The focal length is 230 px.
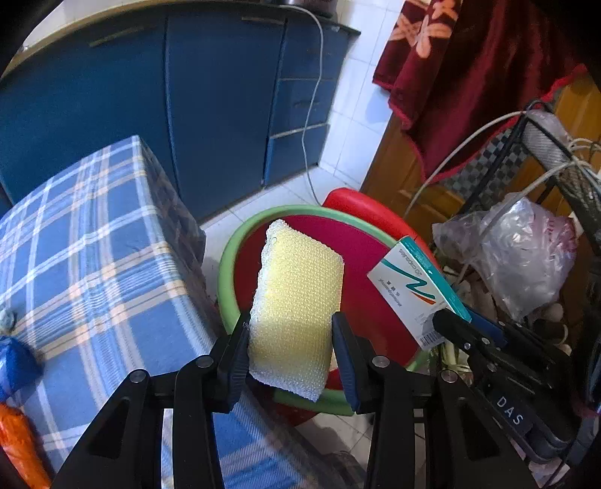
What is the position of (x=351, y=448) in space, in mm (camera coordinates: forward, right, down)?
(495, 163, 559)

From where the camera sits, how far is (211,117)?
0.546m

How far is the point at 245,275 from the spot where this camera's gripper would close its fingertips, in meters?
0.132

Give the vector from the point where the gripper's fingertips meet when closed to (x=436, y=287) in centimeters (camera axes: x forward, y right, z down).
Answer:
(1.6, 10.4, -1.2)

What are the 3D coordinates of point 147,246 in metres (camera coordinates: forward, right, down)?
(0.152, -0.113, -0.008)

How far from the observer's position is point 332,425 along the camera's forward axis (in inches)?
21.02

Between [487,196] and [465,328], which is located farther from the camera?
[487,196]

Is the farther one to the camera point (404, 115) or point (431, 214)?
point (431, 214)

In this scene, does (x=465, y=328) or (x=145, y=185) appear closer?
(x=465, y=328)

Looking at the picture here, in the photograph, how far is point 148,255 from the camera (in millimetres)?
148

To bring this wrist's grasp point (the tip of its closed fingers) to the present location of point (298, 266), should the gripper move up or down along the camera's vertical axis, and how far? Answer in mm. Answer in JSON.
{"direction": "up", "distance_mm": 30}

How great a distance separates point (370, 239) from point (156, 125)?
1.824ft

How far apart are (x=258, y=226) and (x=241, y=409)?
0.635ft

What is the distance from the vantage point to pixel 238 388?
7.6cm

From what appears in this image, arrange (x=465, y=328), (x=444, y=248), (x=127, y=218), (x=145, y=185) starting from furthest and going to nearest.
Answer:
1. (x=444, y=248)
2. (x=145, y=185)
3. (x=127, y=218)
4. (x=465, y=328)

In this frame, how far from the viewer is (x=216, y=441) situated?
93mm

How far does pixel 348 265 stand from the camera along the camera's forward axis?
358mm

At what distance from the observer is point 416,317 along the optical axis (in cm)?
16.7

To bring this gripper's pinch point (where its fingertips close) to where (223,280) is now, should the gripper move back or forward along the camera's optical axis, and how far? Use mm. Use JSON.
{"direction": "forward", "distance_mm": 66}

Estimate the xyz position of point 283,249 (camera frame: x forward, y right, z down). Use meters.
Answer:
(0.118, -0.006, -0.004)

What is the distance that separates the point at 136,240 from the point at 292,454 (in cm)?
18.7

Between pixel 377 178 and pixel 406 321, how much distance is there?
2.945 ft

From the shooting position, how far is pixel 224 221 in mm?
884

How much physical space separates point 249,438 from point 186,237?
383 mm

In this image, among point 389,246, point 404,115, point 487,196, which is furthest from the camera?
point 487,196

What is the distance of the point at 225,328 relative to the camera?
0.585 ft

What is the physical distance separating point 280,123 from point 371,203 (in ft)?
2.107
